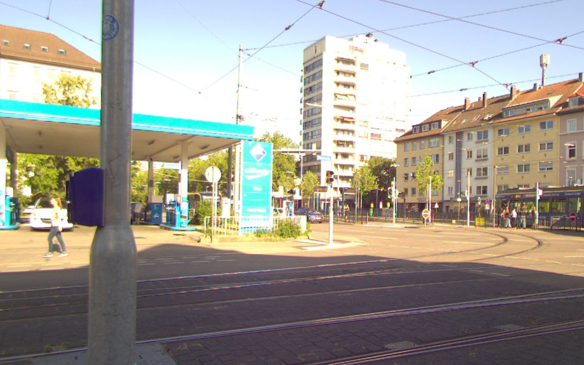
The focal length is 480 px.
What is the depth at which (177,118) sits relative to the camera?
2287 centimetres

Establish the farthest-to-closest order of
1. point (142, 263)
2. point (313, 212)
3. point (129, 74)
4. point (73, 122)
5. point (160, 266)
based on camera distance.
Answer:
point (313, 212) → point (73, 122) → point (142, 263) → point (160, 266) → point (129, 74)

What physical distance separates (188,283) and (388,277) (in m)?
3.66

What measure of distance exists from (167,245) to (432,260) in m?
8.68

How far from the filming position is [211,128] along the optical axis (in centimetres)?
2361

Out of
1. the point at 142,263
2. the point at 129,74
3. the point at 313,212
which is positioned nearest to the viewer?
the point at 129,74

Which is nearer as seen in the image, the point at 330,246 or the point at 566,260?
the point at 566,260

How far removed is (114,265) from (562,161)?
63658 millimetres

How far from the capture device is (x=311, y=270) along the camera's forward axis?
9.61 meters

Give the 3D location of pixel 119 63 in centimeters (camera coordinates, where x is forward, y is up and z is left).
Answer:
(180, 42, 63)

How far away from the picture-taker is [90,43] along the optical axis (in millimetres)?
1799

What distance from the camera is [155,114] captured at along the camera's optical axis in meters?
22.4

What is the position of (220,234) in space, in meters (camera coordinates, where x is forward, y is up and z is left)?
(18.15, -1.89, 2.68)

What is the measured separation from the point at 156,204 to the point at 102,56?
31742 mm

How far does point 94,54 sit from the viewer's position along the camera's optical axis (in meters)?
1.72

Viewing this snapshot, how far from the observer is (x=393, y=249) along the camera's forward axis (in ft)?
49.8

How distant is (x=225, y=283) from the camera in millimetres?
8270

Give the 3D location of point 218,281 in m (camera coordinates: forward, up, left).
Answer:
(8.33, -1.67, 1.27)

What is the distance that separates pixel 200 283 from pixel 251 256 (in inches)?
192

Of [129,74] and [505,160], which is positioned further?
[505,160]

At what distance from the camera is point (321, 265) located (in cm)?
1063

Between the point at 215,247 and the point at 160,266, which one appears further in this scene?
the point at 215,247

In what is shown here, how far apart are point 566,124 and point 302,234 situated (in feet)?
179
